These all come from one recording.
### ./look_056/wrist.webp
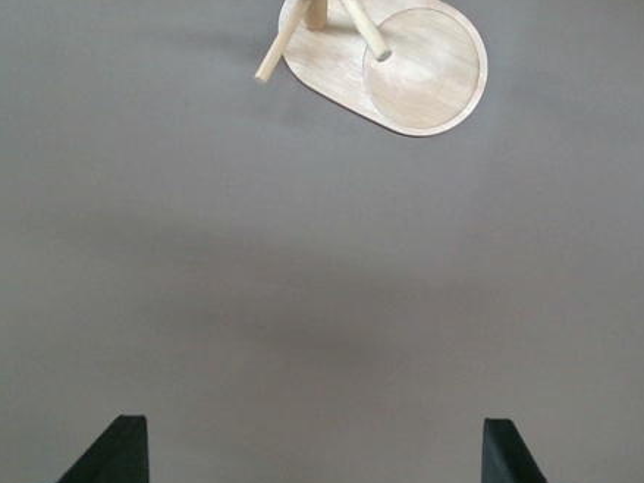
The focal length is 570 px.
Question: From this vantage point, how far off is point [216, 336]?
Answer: 62.7 cm

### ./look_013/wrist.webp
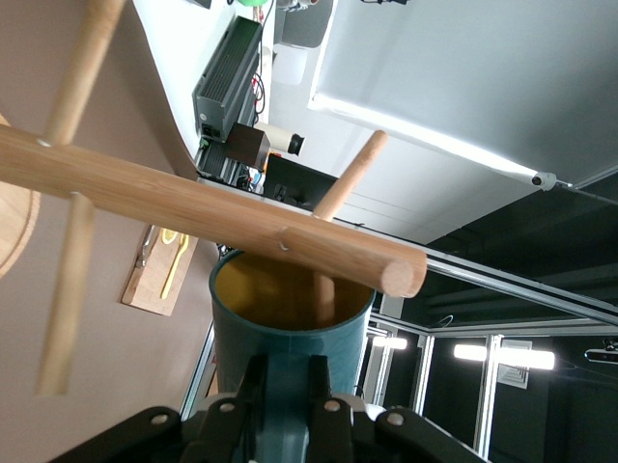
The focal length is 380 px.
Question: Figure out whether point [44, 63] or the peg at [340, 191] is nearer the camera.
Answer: the peg at [340, 191]

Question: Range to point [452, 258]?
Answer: 85.1 cm

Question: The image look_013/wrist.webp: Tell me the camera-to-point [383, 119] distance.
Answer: 320.0 cm

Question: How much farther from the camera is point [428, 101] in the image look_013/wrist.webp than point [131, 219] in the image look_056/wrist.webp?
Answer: 234.7 cm

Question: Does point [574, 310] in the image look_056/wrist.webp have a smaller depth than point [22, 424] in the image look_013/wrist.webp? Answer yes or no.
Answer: no

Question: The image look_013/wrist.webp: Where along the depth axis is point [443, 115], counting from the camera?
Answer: 304.9 cm

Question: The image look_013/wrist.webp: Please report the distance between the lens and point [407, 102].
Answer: 301.9 cm

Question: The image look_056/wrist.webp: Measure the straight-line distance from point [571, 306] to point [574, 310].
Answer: 0.6 cm

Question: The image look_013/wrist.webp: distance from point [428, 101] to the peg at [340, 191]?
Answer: 308.2 cm

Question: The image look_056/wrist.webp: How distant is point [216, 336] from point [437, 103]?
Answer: 34.2 cm

